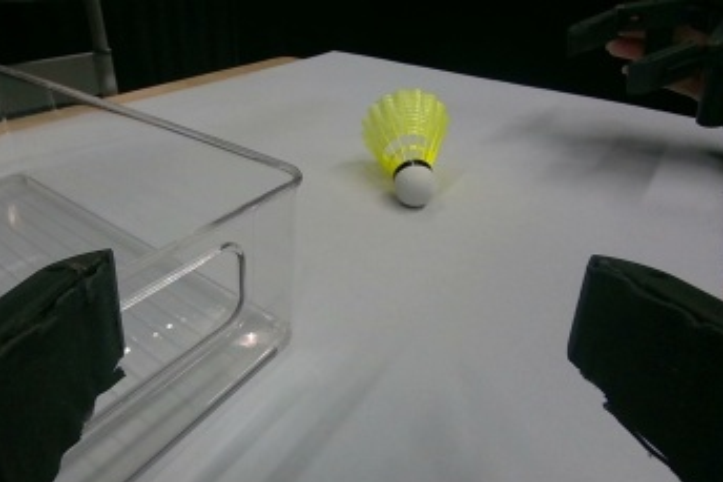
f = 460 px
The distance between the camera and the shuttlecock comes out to 313 mm.
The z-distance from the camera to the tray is 303 mm.
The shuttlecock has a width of 54 mm.
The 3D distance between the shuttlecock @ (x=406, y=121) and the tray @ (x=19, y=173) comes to 264 mm.
